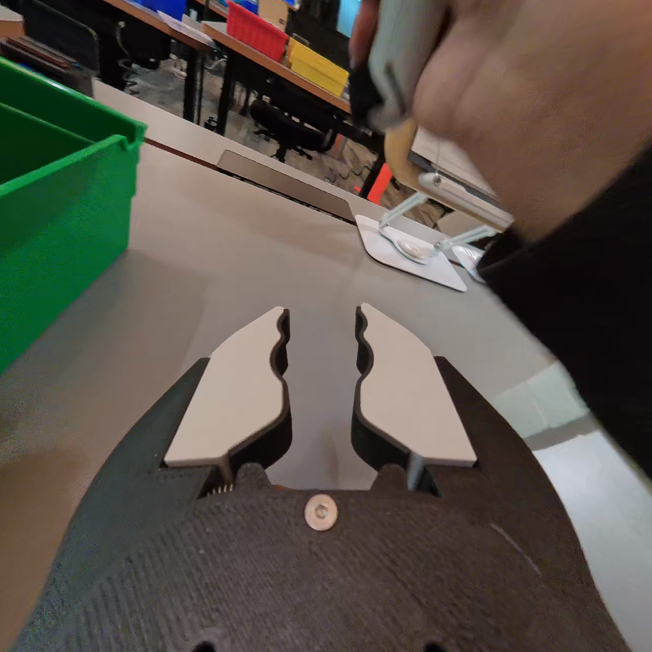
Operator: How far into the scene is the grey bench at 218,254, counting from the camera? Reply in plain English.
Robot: The camera is 0.296 m from the grey bench at 218,254.
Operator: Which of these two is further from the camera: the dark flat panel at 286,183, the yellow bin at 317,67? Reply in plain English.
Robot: the yellow bin
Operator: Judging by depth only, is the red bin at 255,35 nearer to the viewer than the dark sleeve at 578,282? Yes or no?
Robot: no
